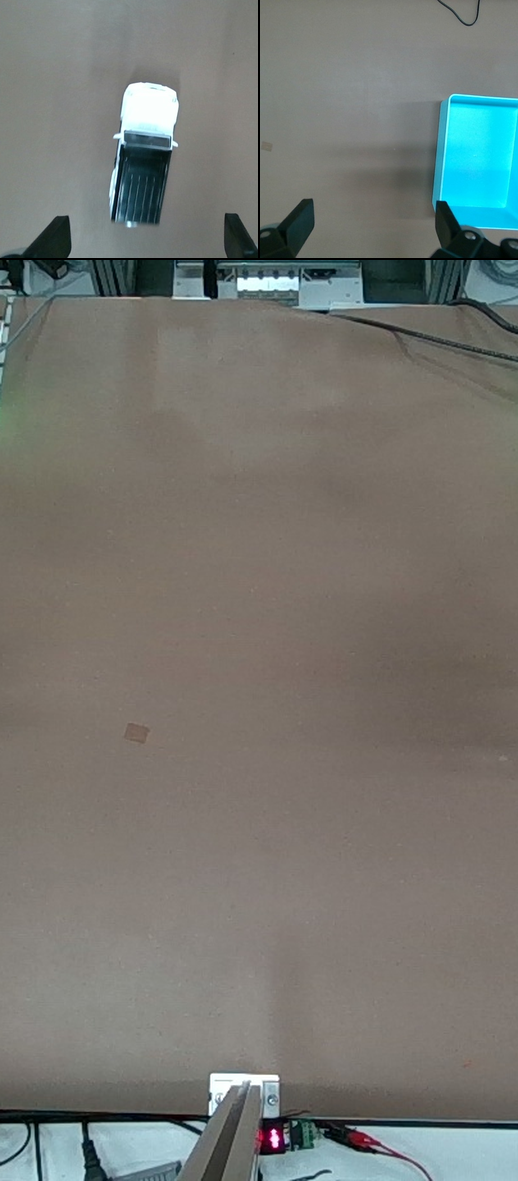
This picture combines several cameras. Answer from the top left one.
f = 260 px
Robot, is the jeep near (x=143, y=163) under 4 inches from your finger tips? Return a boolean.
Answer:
True
